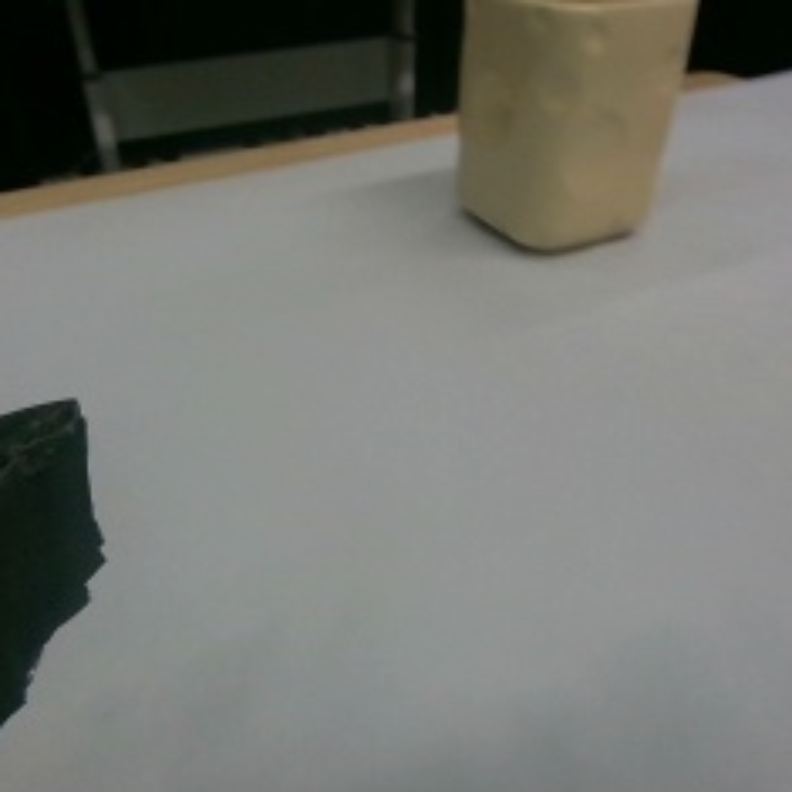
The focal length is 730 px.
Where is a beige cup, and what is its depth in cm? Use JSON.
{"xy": [574, 62], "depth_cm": 30.2}
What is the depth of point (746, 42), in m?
1.179
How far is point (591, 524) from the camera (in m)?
0.221
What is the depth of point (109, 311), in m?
0.319
